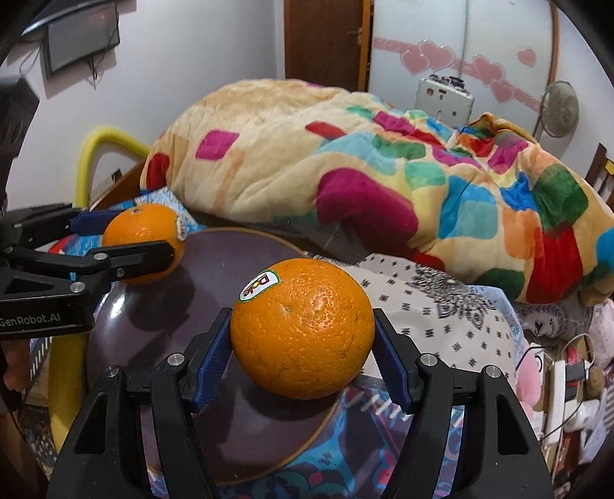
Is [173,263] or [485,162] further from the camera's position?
[485,162]

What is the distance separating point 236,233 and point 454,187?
1.180ft

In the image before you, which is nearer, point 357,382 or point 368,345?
point 368,345

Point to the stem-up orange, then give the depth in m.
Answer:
[147,237], 0.117 m

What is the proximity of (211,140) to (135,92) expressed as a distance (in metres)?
1.009

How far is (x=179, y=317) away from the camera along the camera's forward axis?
0.520ft

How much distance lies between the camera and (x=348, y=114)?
22.15 inches

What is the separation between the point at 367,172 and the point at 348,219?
7.5 cm

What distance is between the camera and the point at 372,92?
4.741ft

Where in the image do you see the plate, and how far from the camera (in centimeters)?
(161, 330), 15.0 centimeters

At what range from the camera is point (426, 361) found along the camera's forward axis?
67 mm

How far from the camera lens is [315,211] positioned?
341 mm

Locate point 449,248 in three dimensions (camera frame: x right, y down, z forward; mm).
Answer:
(234, -9, 317)

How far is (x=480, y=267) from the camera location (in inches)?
11.55

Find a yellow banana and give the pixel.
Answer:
(65, 388)

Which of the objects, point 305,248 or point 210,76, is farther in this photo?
point 210,76

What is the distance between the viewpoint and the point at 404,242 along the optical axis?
0.322 metres

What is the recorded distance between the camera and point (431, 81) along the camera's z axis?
0.991 meters

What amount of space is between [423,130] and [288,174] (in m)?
0.579

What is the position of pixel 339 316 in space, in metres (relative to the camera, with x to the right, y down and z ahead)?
(0.014, 0.023, 0.085)
